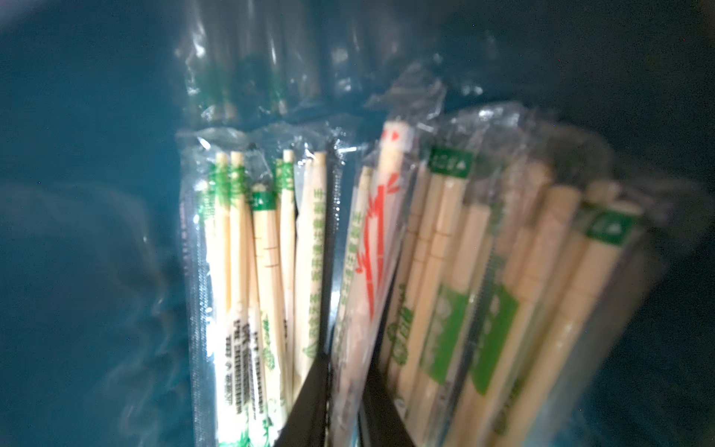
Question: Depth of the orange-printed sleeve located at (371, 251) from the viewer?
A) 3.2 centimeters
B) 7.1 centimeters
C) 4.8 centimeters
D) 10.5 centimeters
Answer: B) 7.1 centimeters

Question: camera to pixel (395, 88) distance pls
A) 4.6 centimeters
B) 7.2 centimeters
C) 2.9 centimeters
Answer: B) 7.2 centimeters

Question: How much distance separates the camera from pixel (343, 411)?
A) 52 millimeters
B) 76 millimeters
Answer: B) 76 millimeters

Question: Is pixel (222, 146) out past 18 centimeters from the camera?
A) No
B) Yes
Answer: A) No

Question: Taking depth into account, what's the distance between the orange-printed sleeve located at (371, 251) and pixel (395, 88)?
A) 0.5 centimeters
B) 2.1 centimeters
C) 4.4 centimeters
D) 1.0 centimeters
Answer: C) 4.4 centimeters

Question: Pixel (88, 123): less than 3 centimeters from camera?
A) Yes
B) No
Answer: B) No

